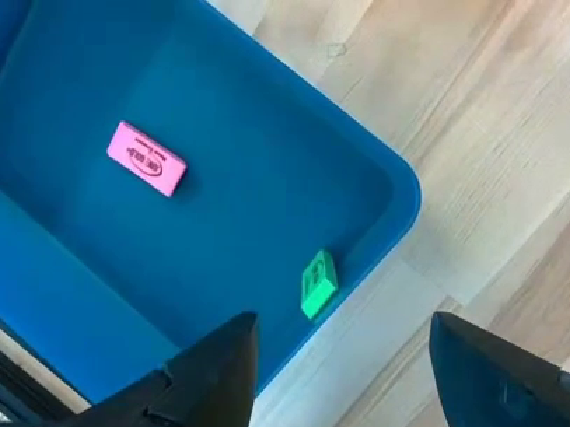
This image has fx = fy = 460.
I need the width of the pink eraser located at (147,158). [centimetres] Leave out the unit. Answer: 2.1
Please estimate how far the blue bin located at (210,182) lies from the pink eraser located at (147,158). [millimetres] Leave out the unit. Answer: 37
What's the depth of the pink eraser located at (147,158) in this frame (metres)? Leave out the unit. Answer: 0.256
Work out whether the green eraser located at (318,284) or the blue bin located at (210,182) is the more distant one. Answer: blue bin
